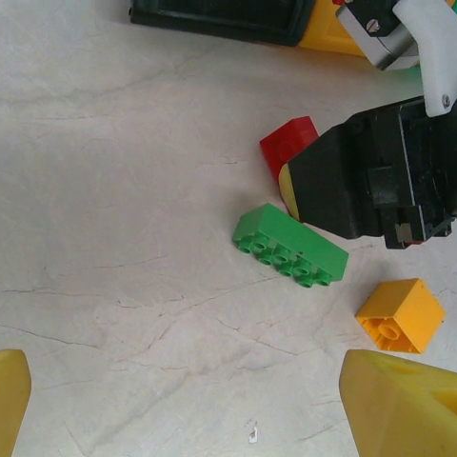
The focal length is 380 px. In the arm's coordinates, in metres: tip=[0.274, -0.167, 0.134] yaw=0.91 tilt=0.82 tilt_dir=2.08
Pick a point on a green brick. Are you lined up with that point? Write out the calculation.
Green brick: at (290, 246)
Spot straight below the gripper: (99, 354)
Gap right in the picture: about 0.099 m
Gap up in the picture: about 0.058 m
Picture right, in the arm's axes = (cos(yaw), sin(yaw)) = (cos(0.91), sin(0.91)) = (0.614, 0.790)
Picture up, in the arm's axes = (-sin(yaw), cos(yaw)) = (-0.790, 0.614)
Move = gap right * picture right + gap up * picture up = 0.099 * (0.614, 0.790) + 0.058 * (-0.790, 0.614) = (0.015, 0.114) m
Target = tip + move = (0.274, -0.167) + (0.015, 0.114) = (0.289, -0.053) m
Length of the move = sqrt(0.015^2 + 0.114^2) = 0.115 m
Lined up (within 0.02 m)? 0.115 >= 0.02, so no
